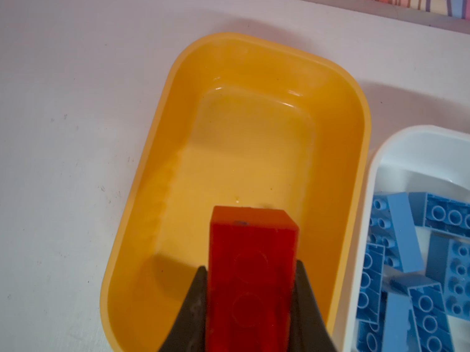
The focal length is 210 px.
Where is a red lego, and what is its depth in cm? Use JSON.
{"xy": [254, 237], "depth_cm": 7.4}
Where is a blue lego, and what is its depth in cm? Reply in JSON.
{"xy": [457, 218], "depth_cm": 19.8}
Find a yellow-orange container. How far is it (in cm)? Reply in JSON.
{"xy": [258, 137], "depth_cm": 22.5}
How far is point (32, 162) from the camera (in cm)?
22.2
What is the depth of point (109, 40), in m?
0.24
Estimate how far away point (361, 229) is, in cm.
15.3
